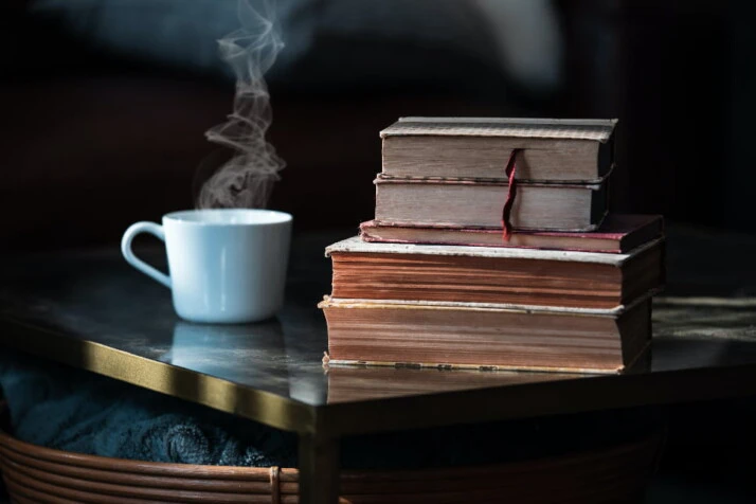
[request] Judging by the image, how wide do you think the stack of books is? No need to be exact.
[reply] ~8 in
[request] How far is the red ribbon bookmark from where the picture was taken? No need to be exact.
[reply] ~44 in
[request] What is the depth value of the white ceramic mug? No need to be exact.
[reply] ~50 in
